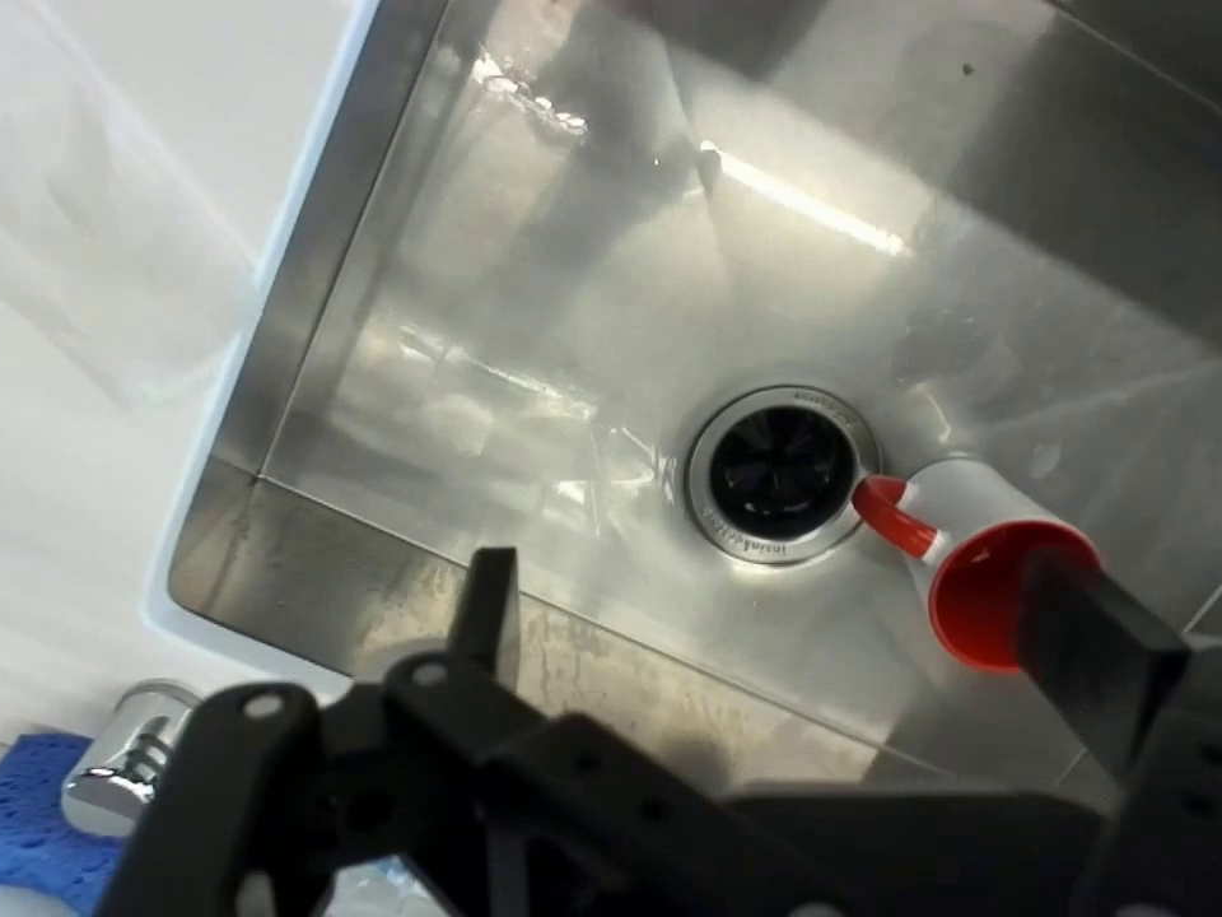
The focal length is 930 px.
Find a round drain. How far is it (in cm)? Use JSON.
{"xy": [786, 450], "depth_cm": 56.7}
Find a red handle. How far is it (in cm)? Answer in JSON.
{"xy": [881, 488], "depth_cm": 53.9}
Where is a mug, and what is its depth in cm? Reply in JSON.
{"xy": [955, 517], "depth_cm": 48.3}
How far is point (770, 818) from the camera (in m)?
0.09
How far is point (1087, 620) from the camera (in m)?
0.14
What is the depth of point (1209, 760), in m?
0.09
